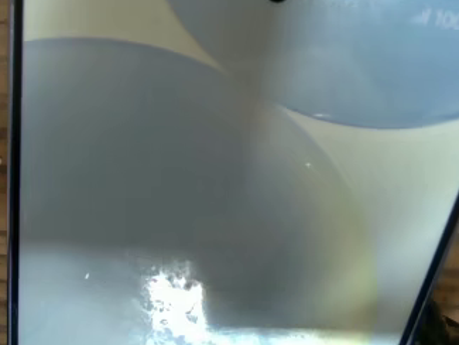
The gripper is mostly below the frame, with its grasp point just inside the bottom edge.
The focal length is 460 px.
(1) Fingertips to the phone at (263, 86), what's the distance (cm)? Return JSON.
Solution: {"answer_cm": 5.4}
